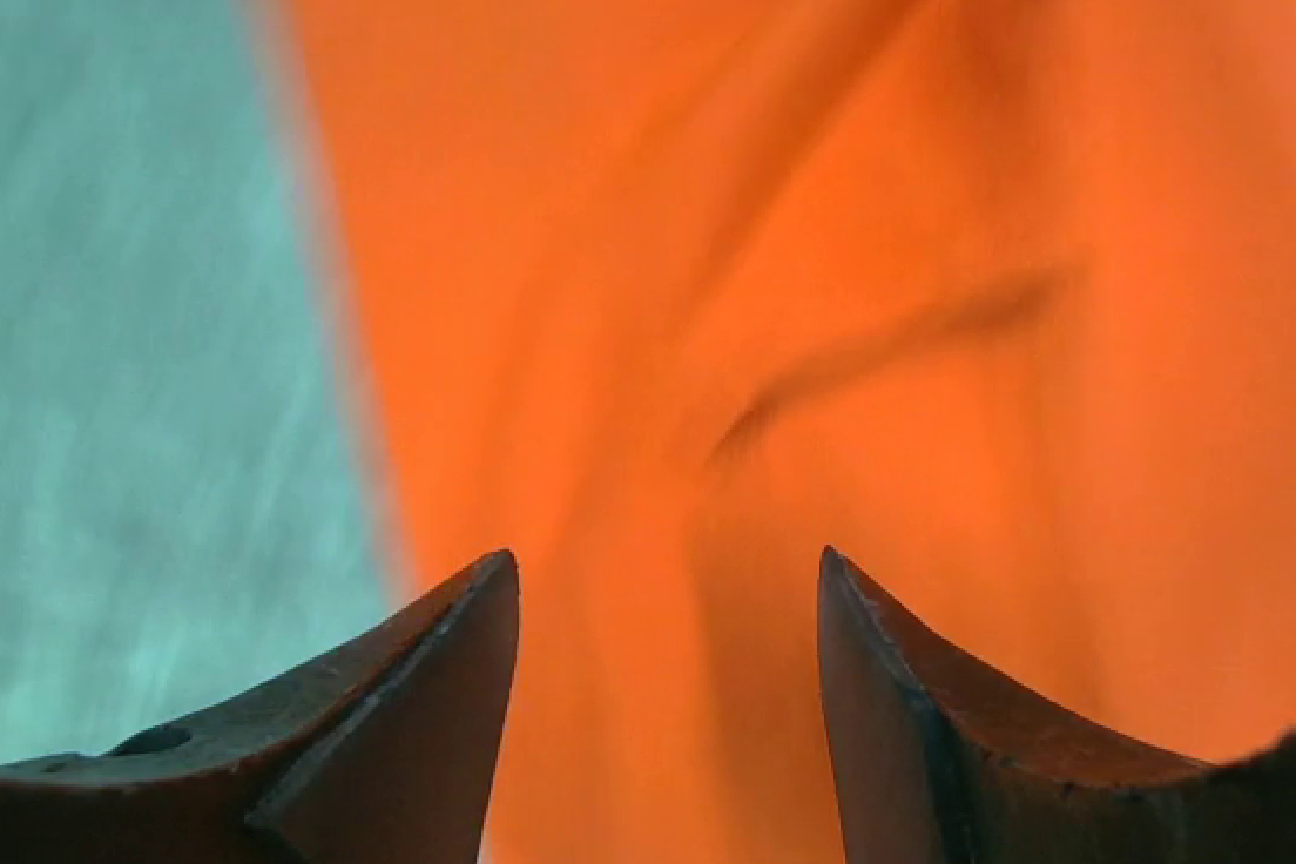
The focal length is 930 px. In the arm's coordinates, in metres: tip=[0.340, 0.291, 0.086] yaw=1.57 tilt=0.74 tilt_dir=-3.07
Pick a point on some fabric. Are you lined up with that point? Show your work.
Fabric: at (905, 233)
Going straight down, the gripper lands at: (698, 499)
Error right in the image ≈ 0.045 m
Error up in the image ≈ 0.060 m
Image right, in the arm's axes = (cos(yaw), sin(yaw)) = (cos(1.57), sin(1.57)) = (0.001, 1.000)
Image up, in the arm's axes = (-sin(yaw), cos(yaw)) = (-1.000, 0.001)
Move = error right * image right + error up * image up = 0.045 * (0.001, 1.000) + 0.060 * (-1.000, 0.001) = (-0.060, 0.045) m
New position = tip + move = (0.340, 0.291) + (-0.060, 0.045) = (0.280, 0.336) m
Length of the move = sqrt((-0.060)^2 + 0.045^2) = 0.075 m
Lined up (within 0.02 m)? 0.075 >= 0.02, so no
